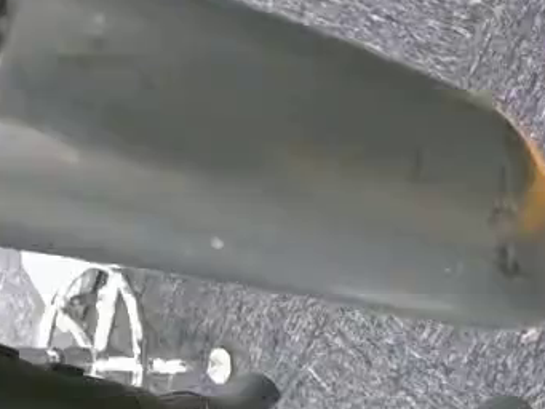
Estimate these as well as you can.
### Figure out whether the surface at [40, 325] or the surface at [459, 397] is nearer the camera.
The surface at [459, 397] sits closer.

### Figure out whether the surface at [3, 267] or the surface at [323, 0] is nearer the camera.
The surface at [323, 0] sits closer.

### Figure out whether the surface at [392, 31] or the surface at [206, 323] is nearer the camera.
The surface at [392, 31] sits closer.

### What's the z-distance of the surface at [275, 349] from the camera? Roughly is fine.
About 89 cm.

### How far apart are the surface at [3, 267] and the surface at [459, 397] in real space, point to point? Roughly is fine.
Looks like 108 cm.

